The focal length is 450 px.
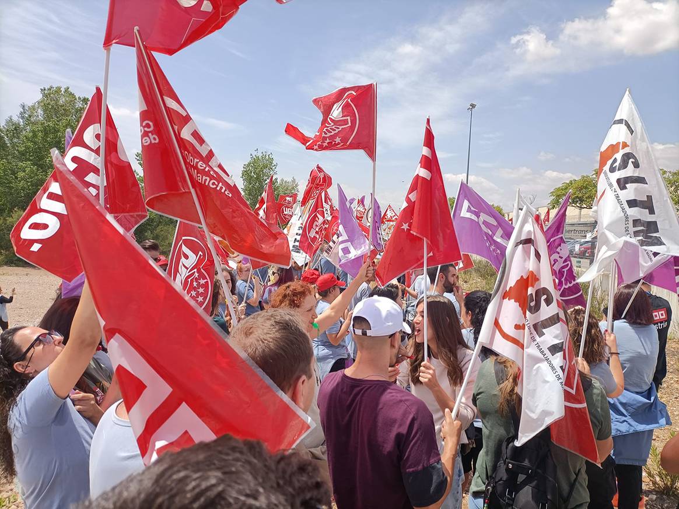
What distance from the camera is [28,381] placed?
2.12 m

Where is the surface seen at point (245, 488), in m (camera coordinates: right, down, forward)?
(-0.15, 0.36, 0.69)

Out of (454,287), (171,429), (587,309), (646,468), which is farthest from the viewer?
(454,287)

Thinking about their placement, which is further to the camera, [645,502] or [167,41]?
[645,502]

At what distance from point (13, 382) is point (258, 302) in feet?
17.1

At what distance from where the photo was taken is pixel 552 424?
248cm

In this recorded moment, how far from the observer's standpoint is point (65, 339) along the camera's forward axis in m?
2.96

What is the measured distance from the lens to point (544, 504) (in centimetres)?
233

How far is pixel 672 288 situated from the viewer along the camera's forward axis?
4.63 m

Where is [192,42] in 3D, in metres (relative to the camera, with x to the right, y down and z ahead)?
(-1.02, -1.47, 3.10)

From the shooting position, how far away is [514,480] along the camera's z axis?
2.44 meters

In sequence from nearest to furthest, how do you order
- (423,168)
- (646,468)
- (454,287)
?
(423,168) → (646,468) → (454,287)

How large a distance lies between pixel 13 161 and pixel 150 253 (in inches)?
1515

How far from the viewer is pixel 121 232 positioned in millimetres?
1627

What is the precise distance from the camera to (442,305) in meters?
3.49

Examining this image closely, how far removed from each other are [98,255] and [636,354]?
4095 millimetres

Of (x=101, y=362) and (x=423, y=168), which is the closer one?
(x=101, y=362)

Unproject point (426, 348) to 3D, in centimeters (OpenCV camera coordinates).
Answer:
(61, 67, 316)

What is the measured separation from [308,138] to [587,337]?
12.0 feet

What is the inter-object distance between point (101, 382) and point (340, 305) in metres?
1.90

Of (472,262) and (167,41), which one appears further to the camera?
(472,262)

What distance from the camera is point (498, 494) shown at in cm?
244

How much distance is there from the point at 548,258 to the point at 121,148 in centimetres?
332
